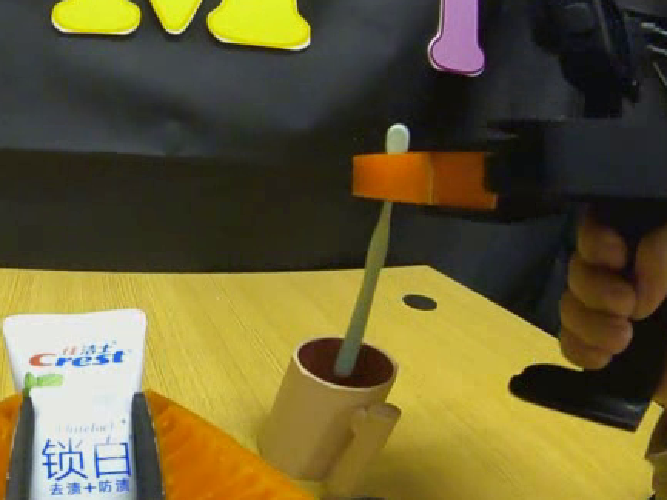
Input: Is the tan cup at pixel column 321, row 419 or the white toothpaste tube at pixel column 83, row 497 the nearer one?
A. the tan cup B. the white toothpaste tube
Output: B
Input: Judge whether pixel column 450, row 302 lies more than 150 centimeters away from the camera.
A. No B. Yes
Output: A
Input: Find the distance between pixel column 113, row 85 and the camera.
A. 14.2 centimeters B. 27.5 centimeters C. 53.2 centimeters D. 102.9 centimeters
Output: C
